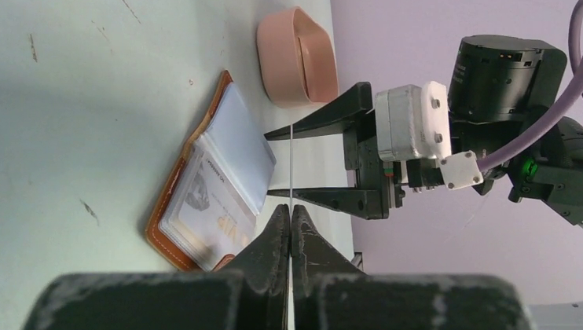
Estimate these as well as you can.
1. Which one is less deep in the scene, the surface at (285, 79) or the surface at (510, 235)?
surface at (285, 79)
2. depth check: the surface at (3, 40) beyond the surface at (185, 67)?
no
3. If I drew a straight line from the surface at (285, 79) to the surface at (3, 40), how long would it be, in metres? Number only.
0.234
